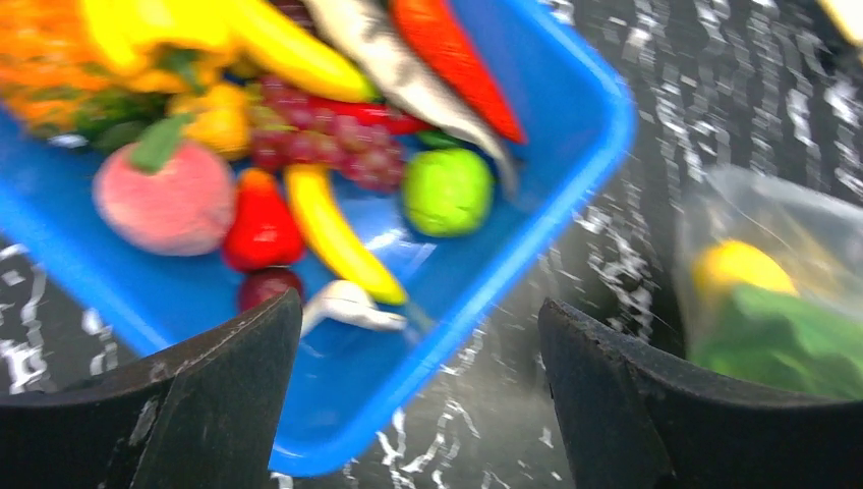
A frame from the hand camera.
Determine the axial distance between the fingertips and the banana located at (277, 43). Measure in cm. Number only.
20.6
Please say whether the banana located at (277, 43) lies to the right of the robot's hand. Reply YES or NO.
NO
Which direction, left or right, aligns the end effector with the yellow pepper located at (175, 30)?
left
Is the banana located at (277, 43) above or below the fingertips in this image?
above
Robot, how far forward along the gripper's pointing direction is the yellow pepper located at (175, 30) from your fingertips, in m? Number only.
0.160
